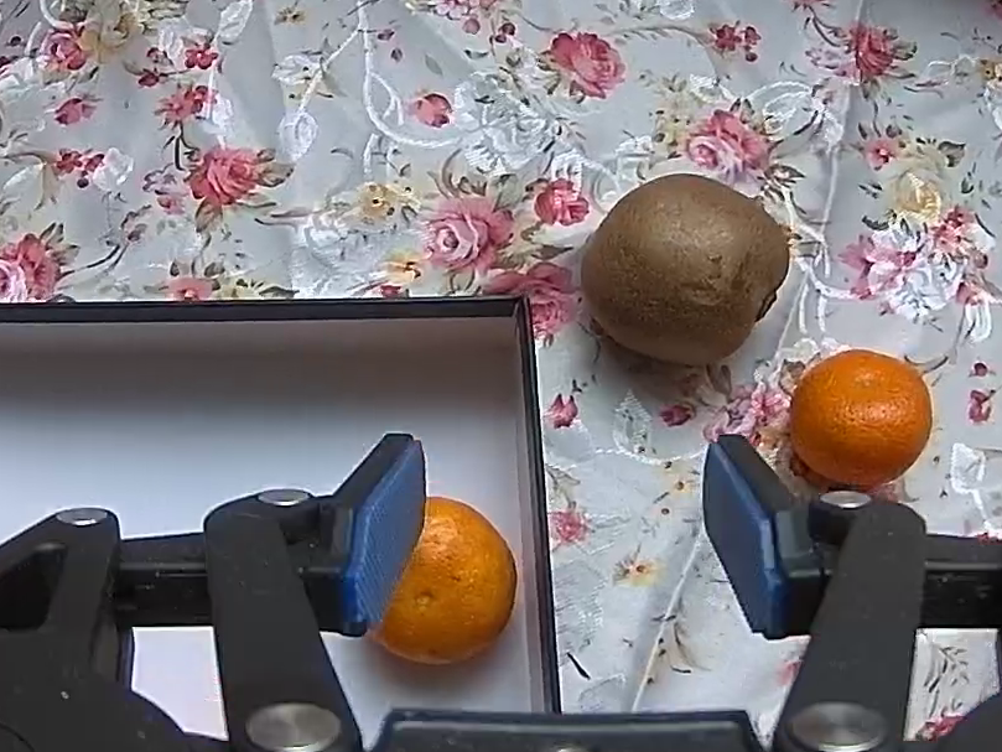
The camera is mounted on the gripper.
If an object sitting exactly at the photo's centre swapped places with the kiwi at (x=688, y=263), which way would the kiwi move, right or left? Left.
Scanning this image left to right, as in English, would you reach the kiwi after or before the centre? After.
